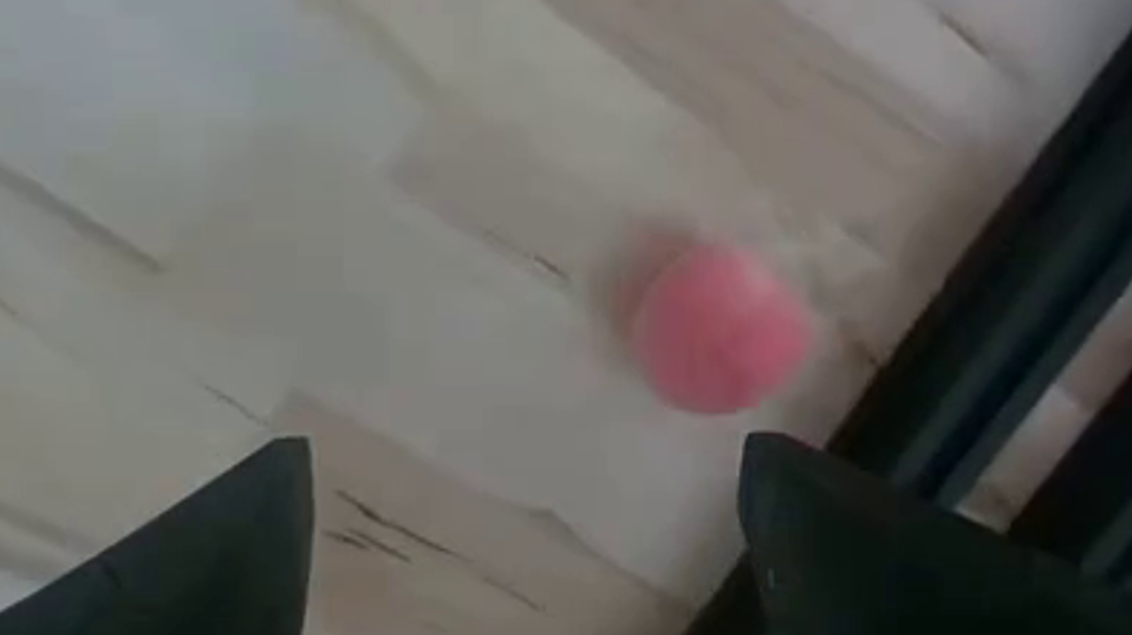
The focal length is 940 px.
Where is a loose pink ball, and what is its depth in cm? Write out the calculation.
Pixel: (717, 327)
Edge pixels: (656, 393), (775, 275)
Size in the image = √((775 - 656)² + (393 - 275)²) = 168 px
Physical size ≈ 3.5 cm
Depth = focal length · physical size / size in the image = 940 · 3.5 / 168 = 19.6 cm
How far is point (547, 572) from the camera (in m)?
0.207
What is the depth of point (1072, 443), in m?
0.215
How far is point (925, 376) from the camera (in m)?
0.202
